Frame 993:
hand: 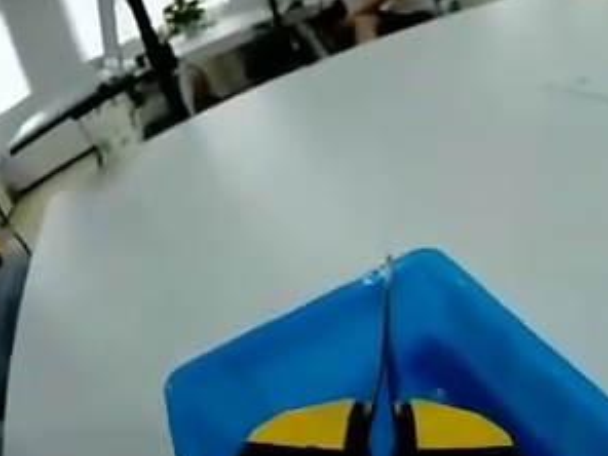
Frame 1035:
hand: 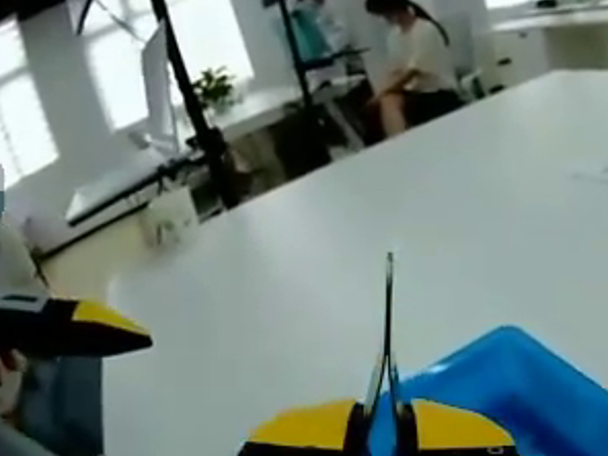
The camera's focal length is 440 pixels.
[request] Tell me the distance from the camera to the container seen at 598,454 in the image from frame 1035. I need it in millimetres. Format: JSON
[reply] {"result_mm": 155}
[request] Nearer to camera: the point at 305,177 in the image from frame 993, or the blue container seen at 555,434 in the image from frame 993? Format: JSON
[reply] {"result": "blue container seen at 555,434 in the image from frame 993"}
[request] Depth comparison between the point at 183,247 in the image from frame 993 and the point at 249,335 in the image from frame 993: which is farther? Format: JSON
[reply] {"result": "point at 183,247 in the image from frame 993"}
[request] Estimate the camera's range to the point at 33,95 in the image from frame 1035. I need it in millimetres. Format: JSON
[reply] {"result_mm": 3429}
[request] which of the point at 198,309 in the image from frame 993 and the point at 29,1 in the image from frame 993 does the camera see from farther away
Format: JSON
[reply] {"result": "point at 29,1 in the image from frame 993"}
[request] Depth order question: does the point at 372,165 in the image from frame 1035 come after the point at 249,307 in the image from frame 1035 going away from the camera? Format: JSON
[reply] {"result": true}
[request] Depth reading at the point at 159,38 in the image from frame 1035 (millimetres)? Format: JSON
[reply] {"result_mm": 730}
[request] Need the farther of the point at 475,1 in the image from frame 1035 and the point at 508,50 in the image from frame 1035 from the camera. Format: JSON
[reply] {"result": "point at 475,1 in the image from frame 1035"}
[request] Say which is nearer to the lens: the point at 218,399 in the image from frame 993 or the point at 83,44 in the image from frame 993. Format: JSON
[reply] {"result": "point at 218,399 in the image from frame 993"}
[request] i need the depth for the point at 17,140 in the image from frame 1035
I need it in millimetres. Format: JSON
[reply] {"result_mm": 3478}
